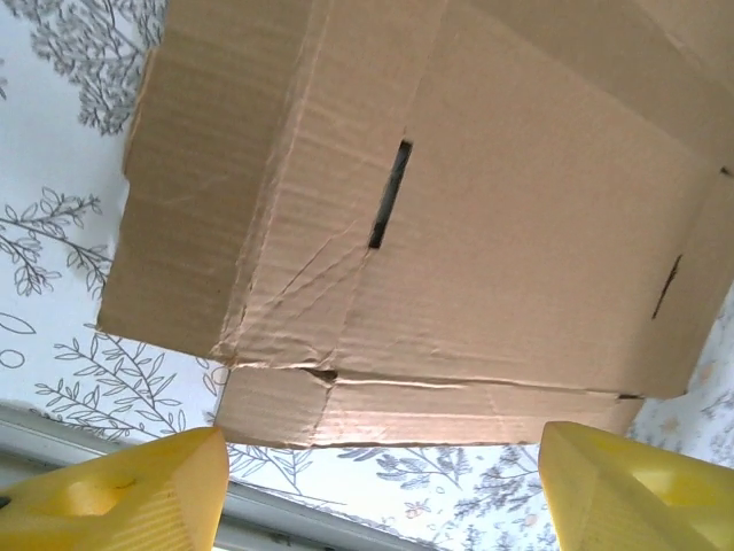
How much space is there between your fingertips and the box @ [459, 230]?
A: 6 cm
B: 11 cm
B

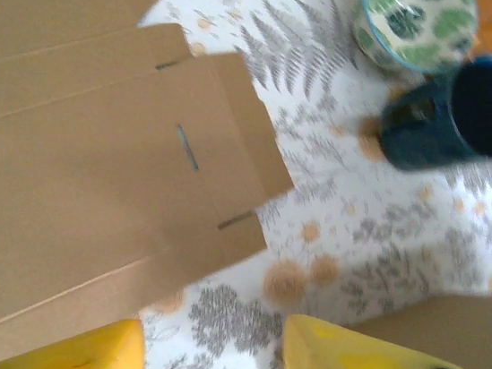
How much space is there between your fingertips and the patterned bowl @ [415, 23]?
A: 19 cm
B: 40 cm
B

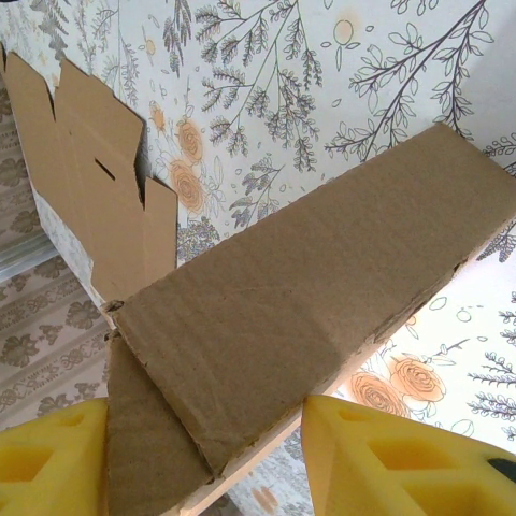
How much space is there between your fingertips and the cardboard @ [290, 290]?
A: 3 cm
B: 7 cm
A

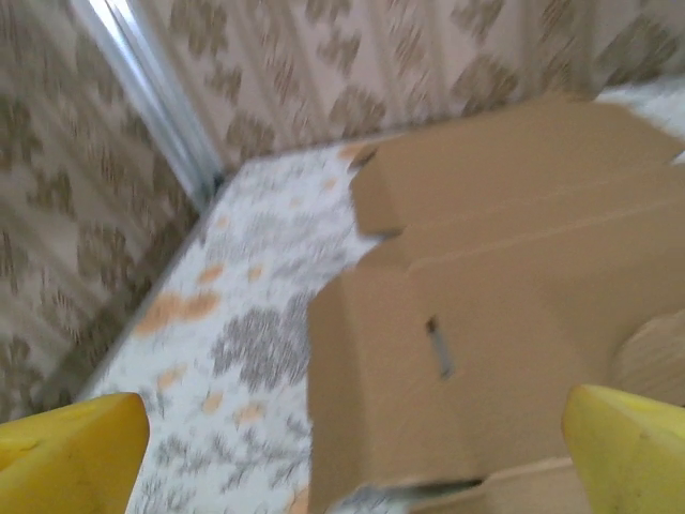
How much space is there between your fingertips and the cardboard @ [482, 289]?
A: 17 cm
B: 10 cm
A

